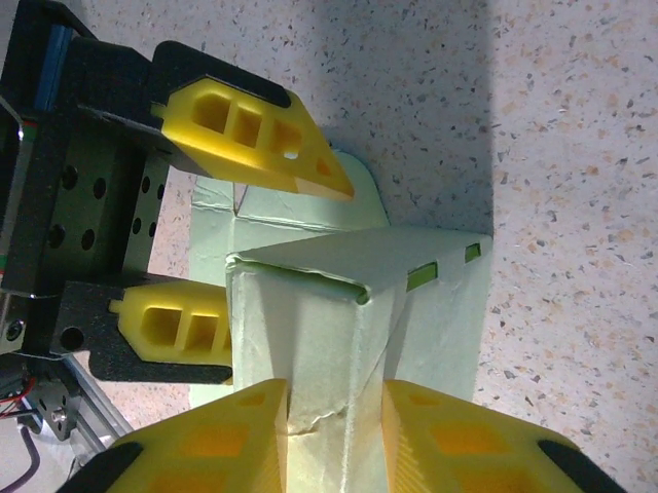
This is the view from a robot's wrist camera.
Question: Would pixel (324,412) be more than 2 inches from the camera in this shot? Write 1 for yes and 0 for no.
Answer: 1

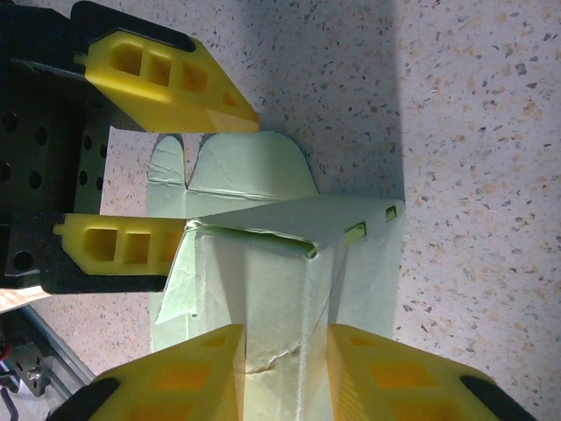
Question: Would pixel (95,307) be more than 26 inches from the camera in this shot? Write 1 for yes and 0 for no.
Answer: 0

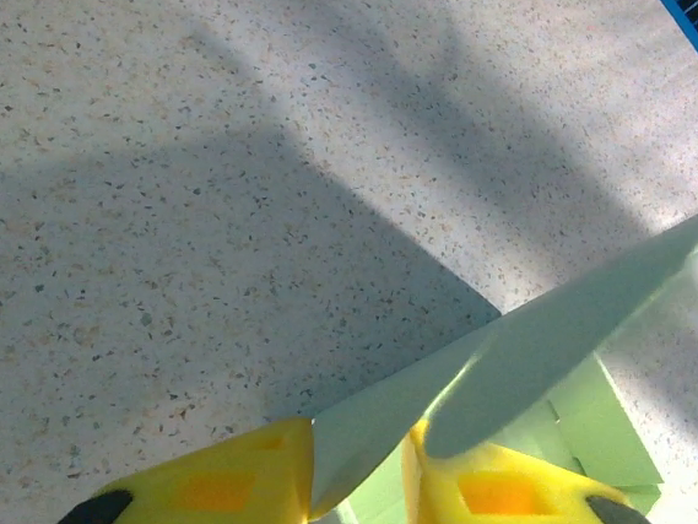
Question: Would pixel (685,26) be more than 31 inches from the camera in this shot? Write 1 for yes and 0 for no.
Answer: 0

